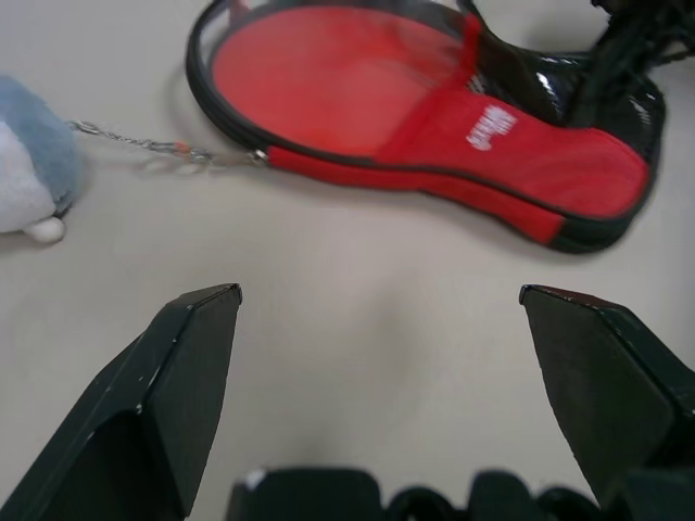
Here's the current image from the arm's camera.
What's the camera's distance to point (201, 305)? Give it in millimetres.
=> 78 mm
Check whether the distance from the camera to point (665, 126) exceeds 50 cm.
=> no
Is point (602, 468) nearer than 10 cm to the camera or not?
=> yes
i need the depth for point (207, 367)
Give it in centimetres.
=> 7.9 cm
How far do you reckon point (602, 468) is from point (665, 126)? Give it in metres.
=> 0.251 m
